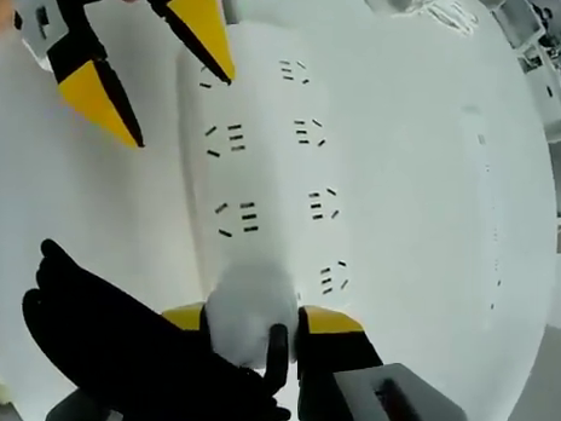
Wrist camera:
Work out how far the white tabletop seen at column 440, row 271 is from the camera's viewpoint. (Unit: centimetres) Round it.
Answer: 22 cm.
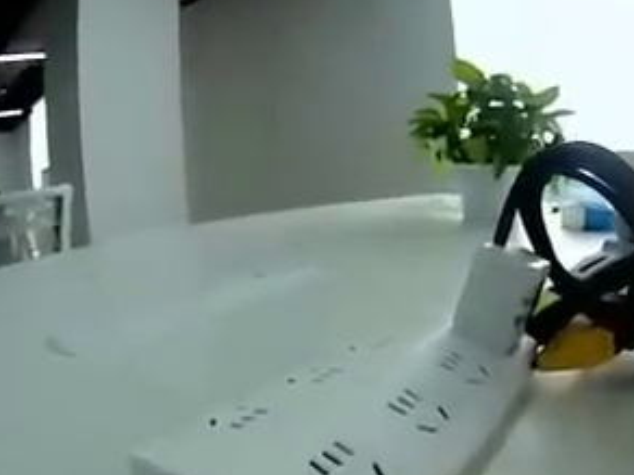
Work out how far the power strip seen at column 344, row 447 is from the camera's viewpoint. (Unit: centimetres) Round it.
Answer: 13 cm.
